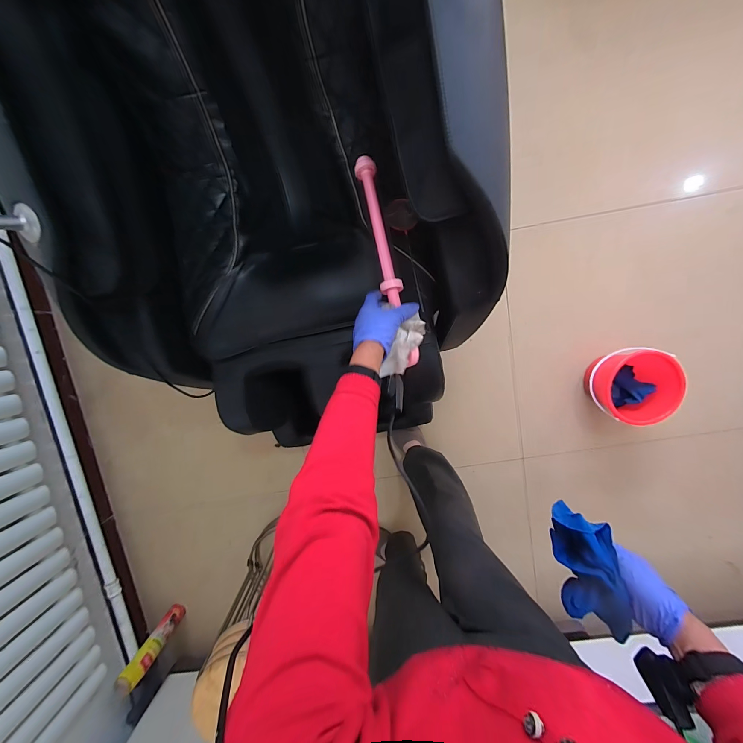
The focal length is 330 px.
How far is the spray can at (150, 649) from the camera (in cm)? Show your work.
Edge pixels: (184, 606), (120, 690)
Real size ≈ 36.7 cm
Apparent size = √((184 − 120)² + (690 − 606)²) = 106 px
Distance = focal length × real size ÷ apparent size = 330 × 36.7 ÷ 106 = 114.3 cm
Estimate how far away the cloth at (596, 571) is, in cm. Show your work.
Edge pixels: (558, 501), (624, 642)
Real size ≈ 24.3 cm
Apparent size = √((624 − 558)² + (642 − 501)²) = 156 px
Distance = focal length × real size ÷ apparent size = 330 × 24.3 ÷ 156 = 51.4 cm
